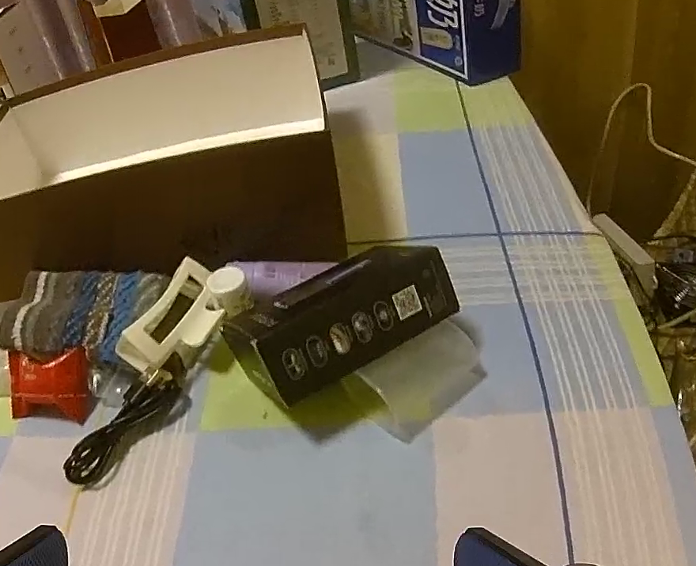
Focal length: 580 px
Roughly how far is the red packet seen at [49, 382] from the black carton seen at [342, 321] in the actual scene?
8.1 inches
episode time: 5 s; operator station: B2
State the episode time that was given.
5 s
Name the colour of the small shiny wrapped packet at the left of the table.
Red
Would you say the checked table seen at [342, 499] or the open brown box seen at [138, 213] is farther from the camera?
the open brown box
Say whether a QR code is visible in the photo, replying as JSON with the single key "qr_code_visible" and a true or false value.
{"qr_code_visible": true}
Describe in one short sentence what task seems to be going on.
The gripper seems to be tidying or sorting small items on a table, perhaps into an open box.
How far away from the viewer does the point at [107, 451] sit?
13.5 inches
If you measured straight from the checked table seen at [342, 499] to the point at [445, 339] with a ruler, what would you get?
4.5 inches
